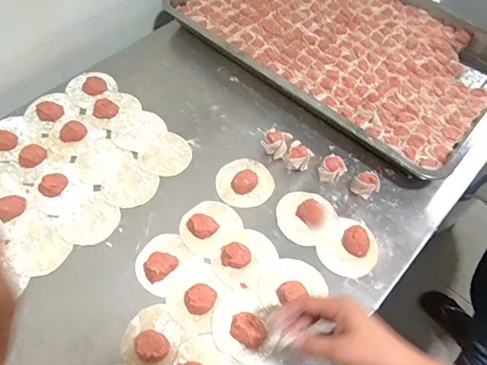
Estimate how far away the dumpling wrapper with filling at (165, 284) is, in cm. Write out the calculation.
Endpoints: (185, 245), (143, 287)
Real span: about 7.6 cm
Span in the image = sqrt((185 - 143)^2 + (287 - 245)^2) = 59 px
Focal length: about 410 px
Distance from the camera = focal length * real span / span in the image = 410 * 7.6 / 59 = 52.8 cm
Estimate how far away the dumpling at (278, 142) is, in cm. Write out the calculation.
Endpoints: (286, 132), (273, 159)
Real span: about 4.6 cm
Span in the image = sqrt((286 - 273)^2 + (159 - 132)^2) = 30 px
Distance from the camera = focal length * real span / span in the image = 410 * 4.6 / 30 = 62.9 cm
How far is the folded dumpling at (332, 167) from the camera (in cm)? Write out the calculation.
Endpoints: (317, 168), (347, 168)
Real span: about 4.4 cm
Span in the image = 347 - 317 = 30 px
Distance from the camera = focal length * real span / span in the image = 410 * 4.4 / 30 = 60.1 cm
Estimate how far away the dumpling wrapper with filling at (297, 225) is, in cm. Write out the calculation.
Endpoints: (276, 217), (338, 217)
Real span: about 8.7 cm
Span in the image = 338 - 276 = 62 px
Distance from the camera = focal length * real span / span in the image = 410 * 8.7 / 62 = 57.5 cm
